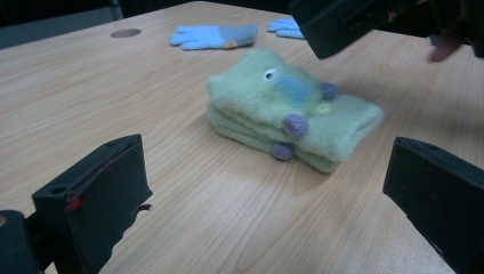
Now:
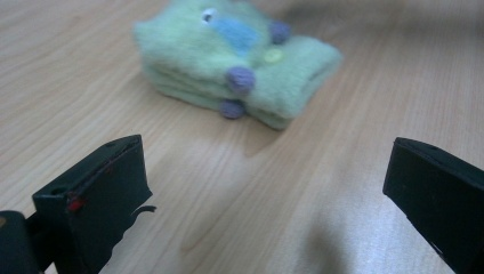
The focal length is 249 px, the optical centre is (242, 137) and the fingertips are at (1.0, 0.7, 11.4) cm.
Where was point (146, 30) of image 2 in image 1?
[220, 81]
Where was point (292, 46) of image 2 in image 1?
[340, 102]
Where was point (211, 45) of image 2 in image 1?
[272, 96]
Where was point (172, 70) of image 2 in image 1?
[238, 113]
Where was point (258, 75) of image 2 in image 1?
[311, 123]
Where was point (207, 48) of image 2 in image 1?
[268, 98]
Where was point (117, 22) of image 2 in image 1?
[183, 77]
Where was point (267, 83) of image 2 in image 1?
[319, 130]
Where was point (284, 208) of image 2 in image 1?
[333, 244]
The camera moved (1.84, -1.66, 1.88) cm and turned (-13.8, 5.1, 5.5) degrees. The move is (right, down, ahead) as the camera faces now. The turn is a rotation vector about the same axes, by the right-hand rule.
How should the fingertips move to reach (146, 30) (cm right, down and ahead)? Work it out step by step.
Match in image 1: (220, 81)
Lens distortion: small
Without the rotation = (220, 81) rotated by (13.8, -5.1, -5.5) degrees = (185, 16)
Disparity in x = 185 − 146 = 39 px
Pixels from centre = 185 − 242 = -57 px
Depth = (focal length × move right − pixels from centre × move ahead) / disparity = (249 × 1.84 − (-57) × 1.88) / 39 = (458.16 − (-107.16)) / 39 = 565.32 / 39 = 14.5 cm
Right of the camera = (x − centre x) × depth / focal length = (146 − 242) × 14.5 / 249 = -5.6 cm
Down from the camera = (y − centre y) × depth / focal length = (30 − 137) × 14.5 / 249 = -6.2 cm
Offset = (right, down, depth) − fingertips = (-5.6, -6.2, 14.5) − (1.0, 0.7, 11.4) = (-6.6, -6.9, 3.1) cm
Between the fingers? no
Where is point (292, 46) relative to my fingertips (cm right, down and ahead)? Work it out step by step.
Match in image 1: (340, 102)
Lens distortion: small
Without the rotation = (340, 102) rotated by (13.8, -5.1, -5.5) degrees = (314, 31)
Disparity in x = 314 − 292 = 22 px
Pixels from centre = 314 − 242 = 72 px
Depth = (focal length × move right − pixels from centre × move ahead) / disparity = (249 × 1.84 − 72 × 1.88) / 22 = (458.16 − 135.36) / 22 = 322.8 / 22 = 14.7 cm
Right of the camera = (x − centre x) × depth / focal length = (292 − 242) × 14.7 / 249 = 3.0 cm
Down from the camera = (y − centre y) × depth / focal length = (46 − 137) × 14.7 / 249 = -5.4 cm
Offset = (right, down, depth) − fingertips = (3.0, -5.4, 14.7) − (1.0, 0.7, 11.4) = (2.0, -6.1, 3.3) cm
Between the fingers? no
